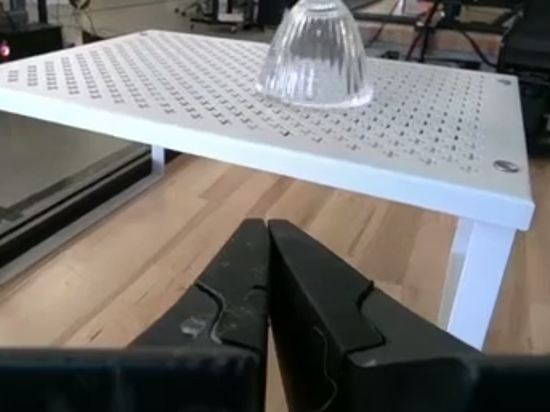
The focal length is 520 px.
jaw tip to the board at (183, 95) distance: 20.9 centimetres.
